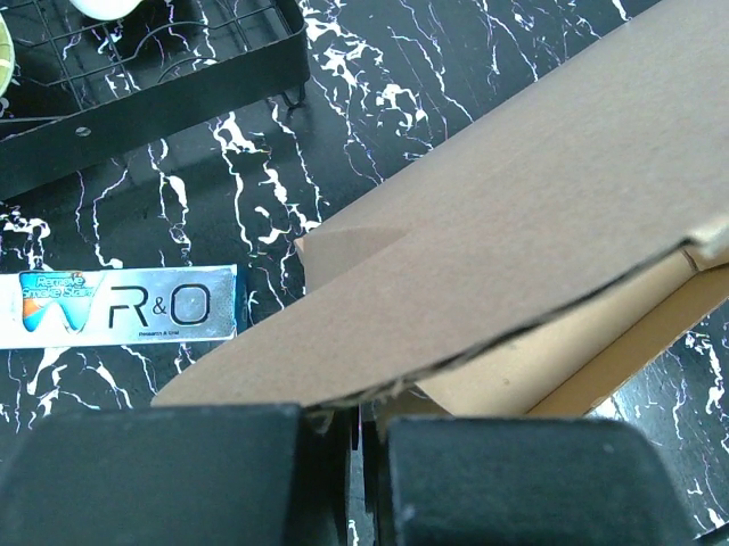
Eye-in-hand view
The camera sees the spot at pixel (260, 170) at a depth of 0.334 m.
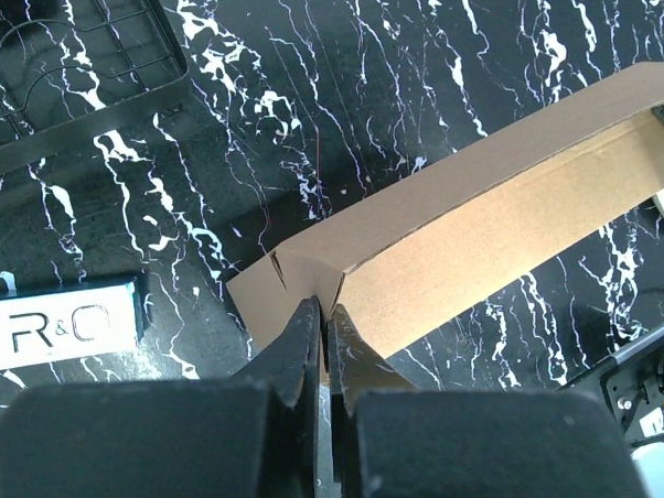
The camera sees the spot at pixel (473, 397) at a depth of 0.037 m.
